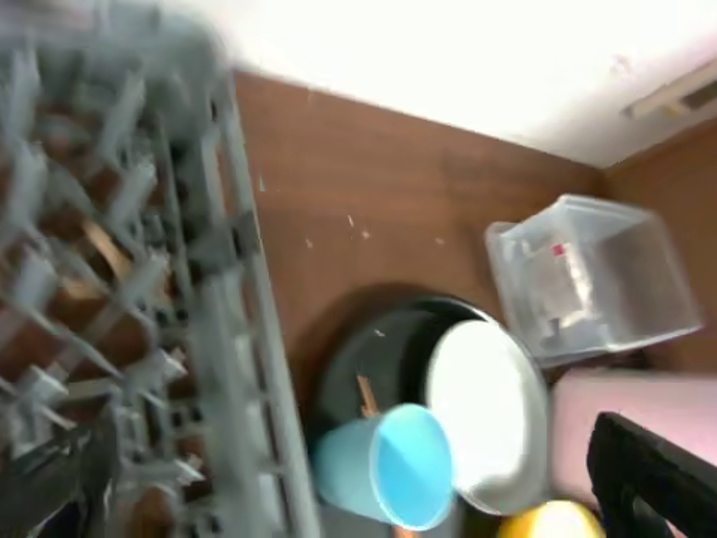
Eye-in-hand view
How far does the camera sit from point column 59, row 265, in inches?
12 inches
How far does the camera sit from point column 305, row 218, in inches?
18 inches
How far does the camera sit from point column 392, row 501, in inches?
13 inches
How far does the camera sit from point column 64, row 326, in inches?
11 inches
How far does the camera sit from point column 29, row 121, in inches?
12 inches
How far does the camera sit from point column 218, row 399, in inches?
12 inches
